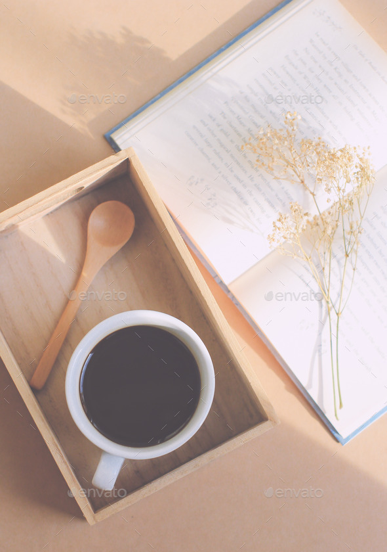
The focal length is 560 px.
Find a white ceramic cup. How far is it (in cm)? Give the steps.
Location: (101, 440)
Edge pixels: (94, 485), (169, 315)
Size in pixels = √((169 − 94)² + (485 − 315)²) = 186 px
Real size ≈ 10.0 cm
Depth = focal length × real size / size in pixels = 560 × 10.0 / 186 = 30.1 cm
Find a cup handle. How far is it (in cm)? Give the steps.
Location: (107, 471)
Edge pixels: (100, 488), (113, 455)
Size in pixels = √((113 − 100)² + (488 − 455)²) = 35 px
Real size ≈ 1.9 cm
Depth = focal length × real size / size in pixels = 560 × 1.9 / 35 = 30.4 cm
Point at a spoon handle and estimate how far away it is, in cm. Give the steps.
Location: (60, 334)
Edge pixels: (33, 388), (83, 271)
Size in pixels = √((83 − 33)² + (388 − 271)²) = 127 px
Real size ≈ 7.9 cm
Depth = focal length × real size / size in pixels = 560 × 7.9 / 127 = 34.8 cm
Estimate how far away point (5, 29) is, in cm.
39.9
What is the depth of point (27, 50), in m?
0.400
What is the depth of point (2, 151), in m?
0.393
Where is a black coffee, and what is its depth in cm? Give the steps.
Location: (140, 386)
Edge pixels: (103, 434), (176, 338)
Size in pixels = √((176 − 103)² + (434 − 338)²) = 121 px
Real size ≈ 7.0 cm
Depth = focal length × real size / size in pixels = 560 × 7.0 / 121 = 32.4 cm
